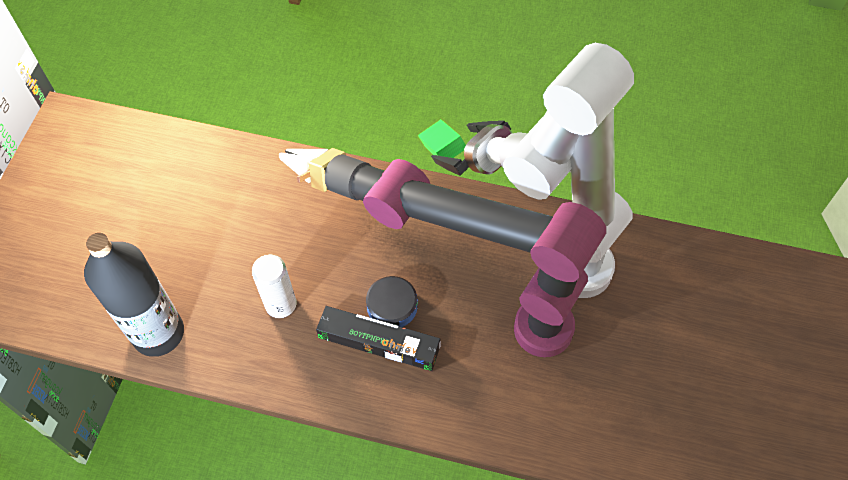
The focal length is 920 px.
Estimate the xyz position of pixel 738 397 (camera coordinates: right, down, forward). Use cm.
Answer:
(50.1, 25.1, 145.6)

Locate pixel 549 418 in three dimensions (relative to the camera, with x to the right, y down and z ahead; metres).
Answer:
(0.198, 0.282, 1.443)

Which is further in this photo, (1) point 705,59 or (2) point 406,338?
(1) point 705,59

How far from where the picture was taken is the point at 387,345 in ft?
4.808

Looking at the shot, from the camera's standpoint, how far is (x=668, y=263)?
61.94 inches

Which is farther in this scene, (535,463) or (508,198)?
(508,198)

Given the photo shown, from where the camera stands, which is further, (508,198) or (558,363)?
(508,198)

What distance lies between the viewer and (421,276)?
61.67 inches

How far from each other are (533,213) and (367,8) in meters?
1.898

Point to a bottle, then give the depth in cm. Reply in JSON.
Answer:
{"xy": [132, 295], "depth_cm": 131.6}

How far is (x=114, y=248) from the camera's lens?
4.178ft

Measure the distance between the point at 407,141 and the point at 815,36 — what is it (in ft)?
4.444

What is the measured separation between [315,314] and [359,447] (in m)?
0.850

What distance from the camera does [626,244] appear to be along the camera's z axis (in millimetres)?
1592

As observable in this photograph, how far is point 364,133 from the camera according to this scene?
9.022 ft

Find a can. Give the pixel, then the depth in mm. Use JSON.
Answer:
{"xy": [274, 286], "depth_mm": 1426}

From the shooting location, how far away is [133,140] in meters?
1.710

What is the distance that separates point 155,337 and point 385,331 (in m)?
0.363

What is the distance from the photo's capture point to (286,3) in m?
3.005
